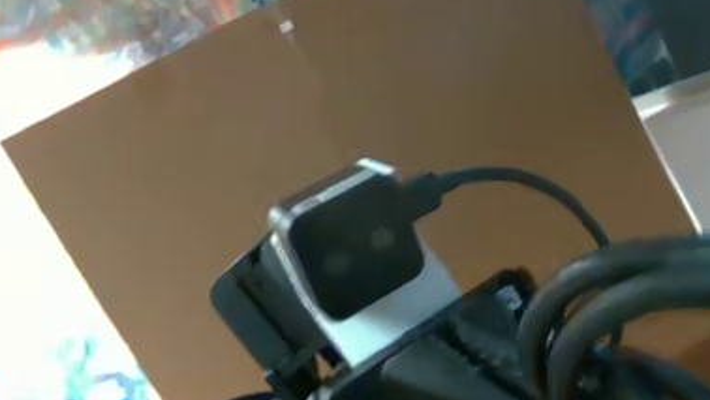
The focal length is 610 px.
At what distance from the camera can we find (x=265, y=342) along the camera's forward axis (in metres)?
0.300

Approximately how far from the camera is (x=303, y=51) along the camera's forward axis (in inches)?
35.50

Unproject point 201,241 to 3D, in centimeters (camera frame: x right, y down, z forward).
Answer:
(-21.8, 6.1, 89.3)

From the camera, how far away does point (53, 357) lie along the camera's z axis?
2526mm

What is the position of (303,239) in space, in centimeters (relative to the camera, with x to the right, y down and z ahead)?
(-1.7, 1.3, 20.7)

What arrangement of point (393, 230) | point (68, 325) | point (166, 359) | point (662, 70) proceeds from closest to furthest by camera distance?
point (393, 230) < point (166, 359) < point (662, 70) < point (68, 325)

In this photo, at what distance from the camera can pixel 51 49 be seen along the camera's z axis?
275.7cm

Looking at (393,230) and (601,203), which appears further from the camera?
(601,203)

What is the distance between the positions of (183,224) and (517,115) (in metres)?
0.517

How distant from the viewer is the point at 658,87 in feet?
3.125

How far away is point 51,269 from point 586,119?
7.661 feet

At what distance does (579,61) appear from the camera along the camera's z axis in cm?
90.9

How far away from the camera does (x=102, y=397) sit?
2.525 m

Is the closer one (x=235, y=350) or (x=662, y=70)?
(x=235, y=350)

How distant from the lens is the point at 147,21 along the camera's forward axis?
2.770m

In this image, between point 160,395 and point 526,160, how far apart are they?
63.8 centimetres

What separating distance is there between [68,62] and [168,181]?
2174 millimetres

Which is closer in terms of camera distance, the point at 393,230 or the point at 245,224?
the point at 393,230

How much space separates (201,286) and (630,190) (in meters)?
0.660

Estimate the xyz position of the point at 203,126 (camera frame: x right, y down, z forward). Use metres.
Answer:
(-0.215, -0.104, 0.898)

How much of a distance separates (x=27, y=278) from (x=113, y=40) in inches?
42.47

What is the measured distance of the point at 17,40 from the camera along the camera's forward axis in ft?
9.038

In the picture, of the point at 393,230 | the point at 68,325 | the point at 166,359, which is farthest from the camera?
the point at 68,325
